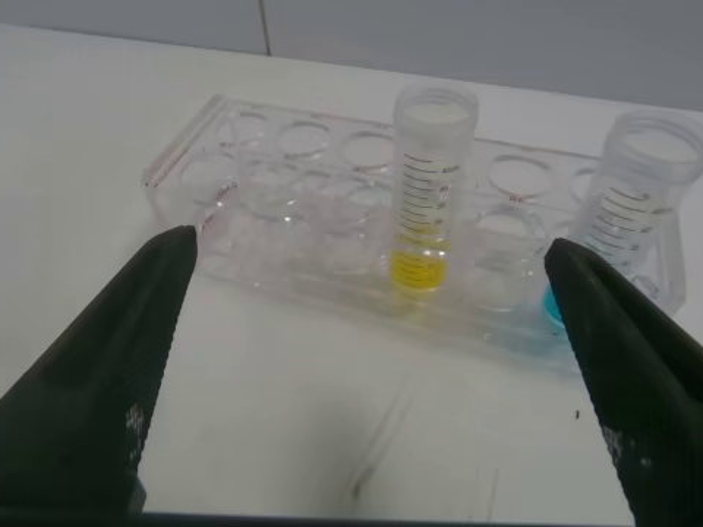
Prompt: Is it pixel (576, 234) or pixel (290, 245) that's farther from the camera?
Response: pixel (290, 245)

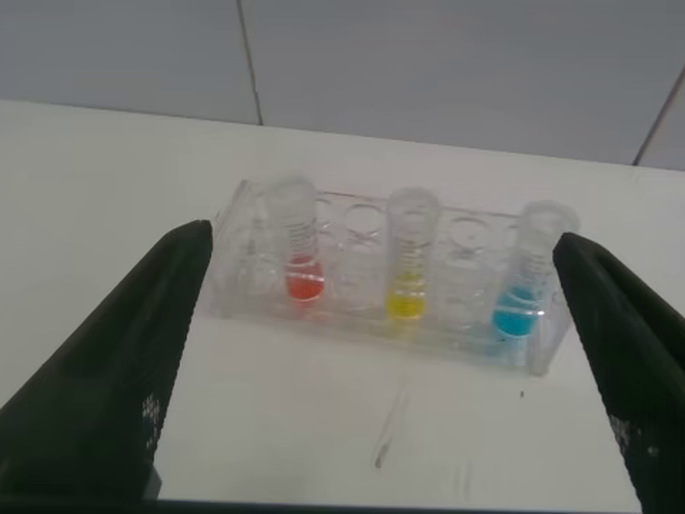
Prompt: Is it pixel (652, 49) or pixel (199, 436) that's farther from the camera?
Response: pixel (652, 49)

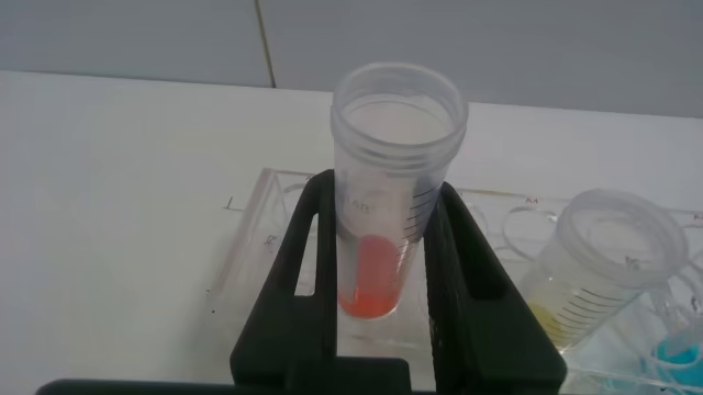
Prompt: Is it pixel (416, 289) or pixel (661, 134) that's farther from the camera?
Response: pixel (661, 134)

